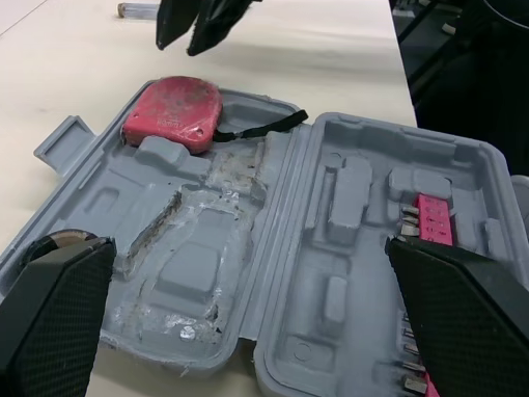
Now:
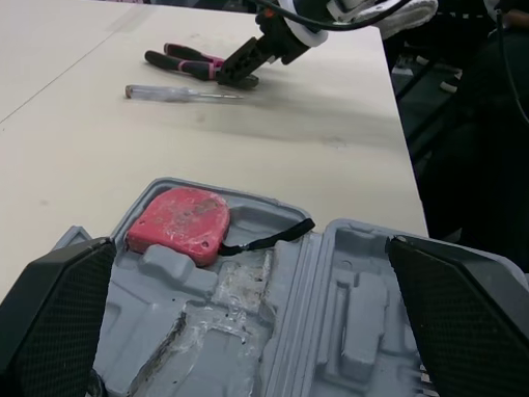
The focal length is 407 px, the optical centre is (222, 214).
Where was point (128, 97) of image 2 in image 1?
[120, 16]
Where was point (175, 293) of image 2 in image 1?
[171, 178]
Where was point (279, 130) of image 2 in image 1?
[272, 42]
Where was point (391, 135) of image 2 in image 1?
[384, 45]
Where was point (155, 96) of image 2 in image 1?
[146, 13]
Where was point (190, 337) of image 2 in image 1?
[186, 214]
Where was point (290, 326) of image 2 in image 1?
[280, 201]
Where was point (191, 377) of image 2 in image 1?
[187, 245]
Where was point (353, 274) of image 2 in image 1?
[340, 160]
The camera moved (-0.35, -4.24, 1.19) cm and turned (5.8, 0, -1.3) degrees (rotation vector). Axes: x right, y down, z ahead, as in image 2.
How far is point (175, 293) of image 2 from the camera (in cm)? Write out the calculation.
Match in image 1: (171, 178)
Lens distortion: small
With the camera's turn undone = (171, 178) rotated by (-5.8, 0, 1.3) degrees = (172, 218)
Parallax in y = 218 − 293 = -75 px
Pixels from centre = 218 − 214 = 4 px
Depth = (focal length × move down − pixels from centre × move ahead) ÷ parallax = (407 × (-4.24) − 4 × 1.19) ÷ (-75) = (-1725.68 − 4.76) ÷ (-75) = -1730.44 ÷ (-75) = 23.1 cm
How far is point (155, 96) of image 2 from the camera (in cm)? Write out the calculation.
Match in image 1: (146, 13)
Lens distortion: small
With the camera's turn undone = (146, 13) rotated by (-5.8, 0, 1.3) degrees = (153, 60)
Parallax in y = 60 − 96 = -36 px
Pixels from centre = 60 − 214 = -154 px
Depth = (focal length × move down − pixels from centre × move ahead) ÷ parallax = (407 × (-4.24) − (-154) × 1.19) ÷ (-36) = (-1725.68 − (-183.26)) ÷ (-36) = -1542.42 ÷ (-36) = 42.8 cm
